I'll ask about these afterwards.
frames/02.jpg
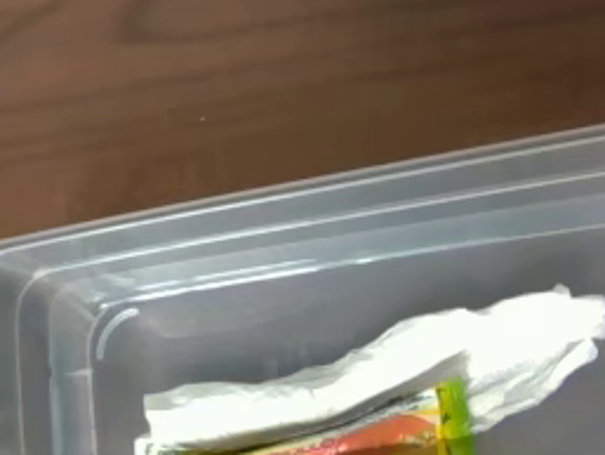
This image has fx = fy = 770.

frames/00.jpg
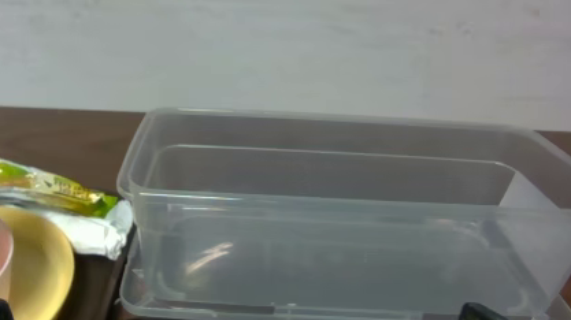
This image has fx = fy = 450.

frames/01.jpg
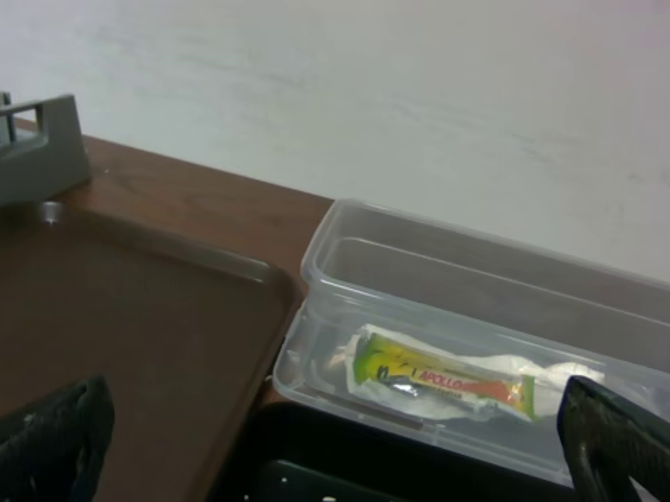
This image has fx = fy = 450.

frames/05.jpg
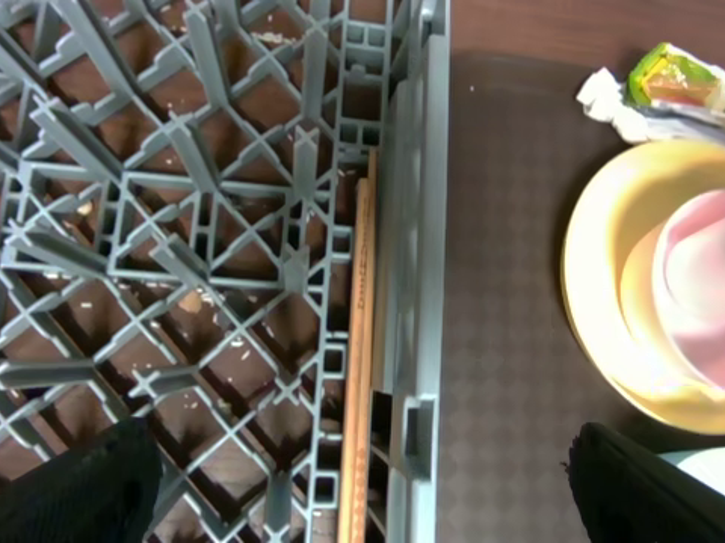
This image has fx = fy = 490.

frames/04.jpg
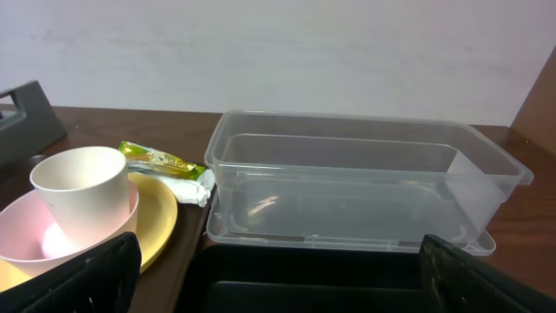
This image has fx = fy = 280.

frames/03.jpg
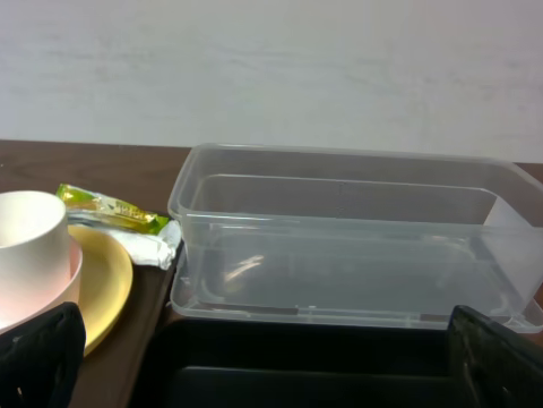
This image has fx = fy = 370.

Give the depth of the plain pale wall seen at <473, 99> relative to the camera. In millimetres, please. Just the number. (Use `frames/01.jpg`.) 537
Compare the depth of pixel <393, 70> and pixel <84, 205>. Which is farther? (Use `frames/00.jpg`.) pixel <393, 70>
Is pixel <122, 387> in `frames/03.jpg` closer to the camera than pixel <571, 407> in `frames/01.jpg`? Nope.
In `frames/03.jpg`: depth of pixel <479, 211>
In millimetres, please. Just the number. 383
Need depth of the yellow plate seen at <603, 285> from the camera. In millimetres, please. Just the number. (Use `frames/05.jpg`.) 301
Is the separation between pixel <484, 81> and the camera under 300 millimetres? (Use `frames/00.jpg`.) Nope.
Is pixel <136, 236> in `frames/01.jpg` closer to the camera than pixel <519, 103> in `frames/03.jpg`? Yep.
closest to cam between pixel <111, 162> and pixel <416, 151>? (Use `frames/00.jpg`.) pixel <416, 151>
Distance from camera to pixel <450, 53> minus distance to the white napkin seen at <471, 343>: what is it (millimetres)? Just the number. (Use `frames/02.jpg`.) 61
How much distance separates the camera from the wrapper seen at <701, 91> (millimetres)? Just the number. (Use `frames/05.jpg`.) 319
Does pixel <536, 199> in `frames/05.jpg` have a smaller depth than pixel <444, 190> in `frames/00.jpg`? Yep.
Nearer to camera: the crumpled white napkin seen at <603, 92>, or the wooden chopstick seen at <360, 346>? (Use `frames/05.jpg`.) wooden chopstick
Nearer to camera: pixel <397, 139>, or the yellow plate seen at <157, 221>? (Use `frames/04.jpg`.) yellow plate seen at <157, 221>
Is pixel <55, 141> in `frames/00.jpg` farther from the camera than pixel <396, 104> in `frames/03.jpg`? Nope.
